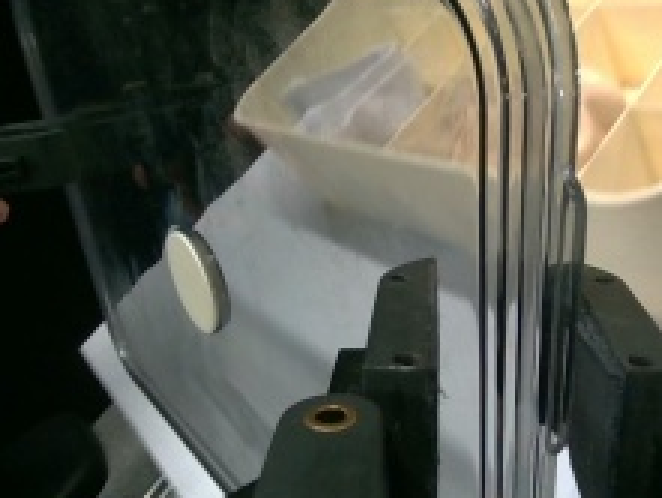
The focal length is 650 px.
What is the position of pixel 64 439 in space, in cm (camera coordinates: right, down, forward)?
(-15.3, 11.2, 40.7)

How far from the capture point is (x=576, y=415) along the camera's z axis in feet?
0.277

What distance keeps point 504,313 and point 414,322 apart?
1.2 centimetres

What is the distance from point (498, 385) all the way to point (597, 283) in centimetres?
2.3

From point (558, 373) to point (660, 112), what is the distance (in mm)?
182

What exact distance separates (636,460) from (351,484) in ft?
0.118

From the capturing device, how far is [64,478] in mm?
380

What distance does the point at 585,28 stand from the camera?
1.007 ft

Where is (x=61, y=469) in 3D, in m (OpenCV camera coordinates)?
(-0.147, 0.123, 0.387)

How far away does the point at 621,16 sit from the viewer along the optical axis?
0.289 metres

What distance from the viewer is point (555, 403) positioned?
0.087 metres

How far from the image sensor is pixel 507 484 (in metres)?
0.090

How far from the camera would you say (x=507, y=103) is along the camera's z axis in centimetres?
7.8

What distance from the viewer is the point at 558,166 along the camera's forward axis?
0.263 feet

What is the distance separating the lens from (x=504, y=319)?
0.085 metres

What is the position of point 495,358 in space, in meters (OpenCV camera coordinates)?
(0.023, 0.015, 0.087)

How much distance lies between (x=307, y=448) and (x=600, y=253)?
0.565 ft

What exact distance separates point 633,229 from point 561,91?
12.4 cm
